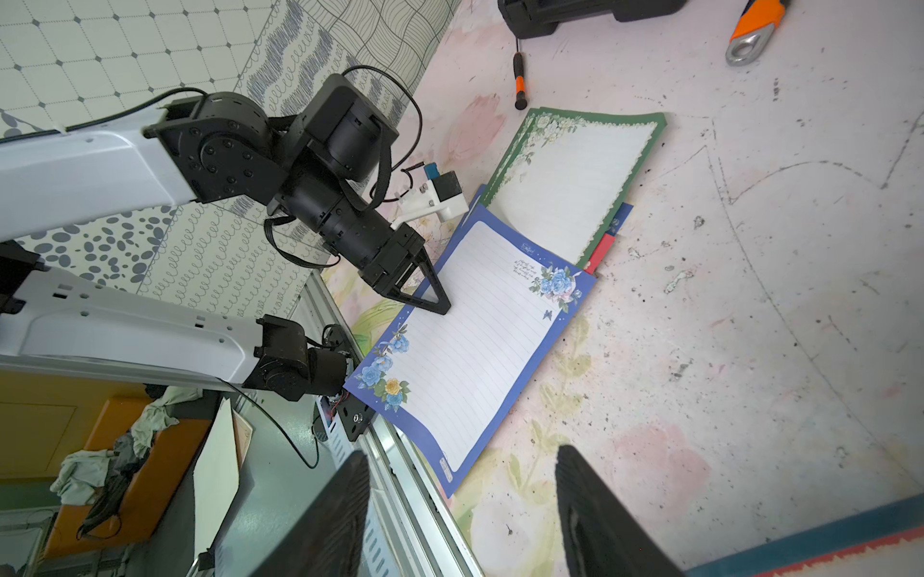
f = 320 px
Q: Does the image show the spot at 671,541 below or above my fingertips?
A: below
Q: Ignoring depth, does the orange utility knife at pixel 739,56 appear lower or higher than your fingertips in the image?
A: higher
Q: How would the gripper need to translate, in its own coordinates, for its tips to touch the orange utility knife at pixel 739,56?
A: 230 millimeters to the right, 124 millimeters up and 255 millimeters forward
